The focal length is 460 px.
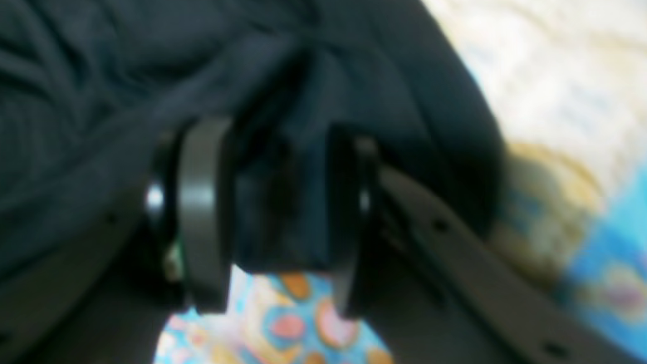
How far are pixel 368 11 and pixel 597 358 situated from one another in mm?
104

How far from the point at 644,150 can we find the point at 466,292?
6.4 cm

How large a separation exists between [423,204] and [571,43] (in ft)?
0.191

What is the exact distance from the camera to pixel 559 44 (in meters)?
0.115

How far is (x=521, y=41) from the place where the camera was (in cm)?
11.9

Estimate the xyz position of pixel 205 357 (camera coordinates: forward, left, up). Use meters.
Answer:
(0.183, 0.049, -0.072)

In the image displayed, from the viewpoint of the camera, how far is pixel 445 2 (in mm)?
130

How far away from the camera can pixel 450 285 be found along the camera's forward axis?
71mm

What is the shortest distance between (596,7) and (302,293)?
0.113m

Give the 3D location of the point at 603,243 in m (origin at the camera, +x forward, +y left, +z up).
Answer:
(0.109, -0.062, -0.014)

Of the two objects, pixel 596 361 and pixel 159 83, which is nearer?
pixel 596 361

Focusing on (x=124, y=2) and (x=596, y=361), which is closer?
(x=596, y=361)

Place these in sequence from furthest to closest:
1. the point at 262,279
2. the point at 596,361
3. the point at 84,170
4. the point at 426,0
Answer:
1. the point at 84,170
2. the point at 262,279
3. the point at 426,0
4. the point at 596,361

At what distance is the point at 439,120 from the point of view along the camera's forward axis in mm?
118

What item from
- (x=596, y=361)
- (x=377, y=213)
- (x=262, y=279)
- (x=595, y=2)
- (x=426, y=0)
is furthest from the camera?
(x=262, y=279)

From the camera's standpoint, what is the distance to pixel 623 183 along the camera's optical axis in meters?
0.107

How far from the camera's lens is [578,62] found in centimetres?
11.3

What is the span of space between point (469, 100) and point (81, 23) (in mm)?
190

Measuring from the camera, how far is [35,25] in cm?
23.0

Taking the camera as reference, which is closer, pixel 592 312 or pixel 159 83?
pixel 592 312

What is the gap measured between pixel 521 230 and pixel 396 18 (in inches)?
2.57

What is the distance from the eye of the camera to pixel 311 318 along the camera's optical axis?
0.504 ft

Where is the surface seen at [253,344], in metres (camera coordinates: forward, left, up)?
(0.168, 0.026, -0.060)
